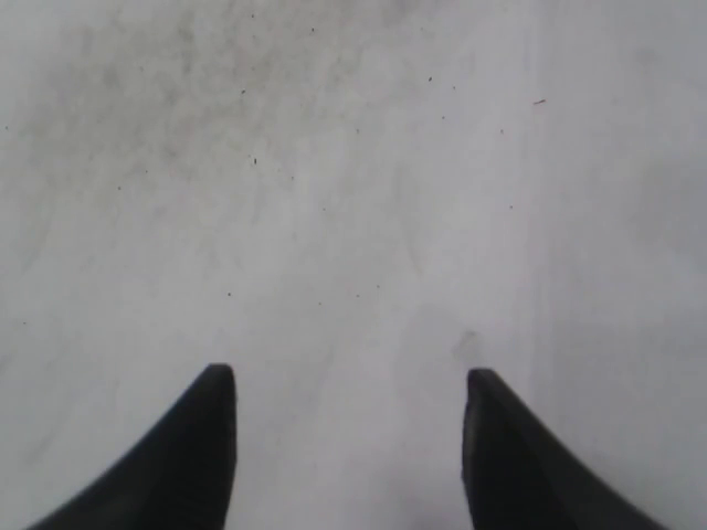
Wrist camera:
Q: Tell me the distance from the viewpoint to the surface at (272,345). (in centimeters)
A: It's 18.4 cm away.
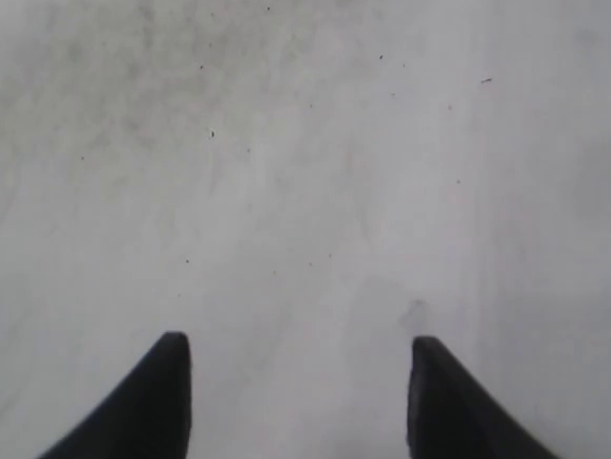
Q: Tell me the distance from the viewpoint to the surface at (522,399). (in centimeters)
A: It's 14.5 cm away.
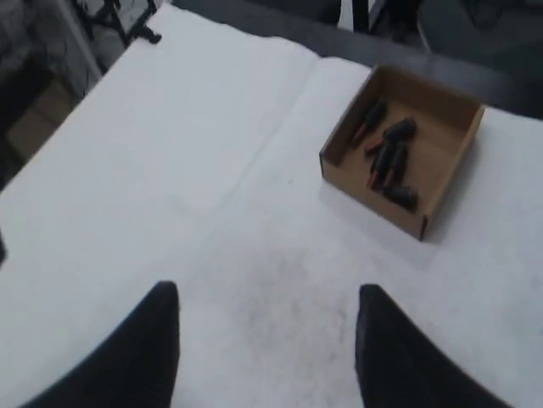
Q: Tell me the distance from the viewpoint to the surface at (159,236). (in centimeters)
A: It's 51.2 cm away.
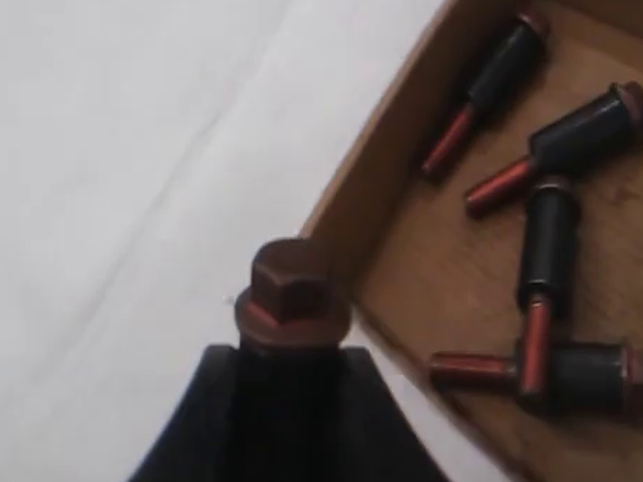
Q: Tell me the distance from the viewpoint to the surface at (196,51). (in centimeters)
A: It's 37.6 cm away.
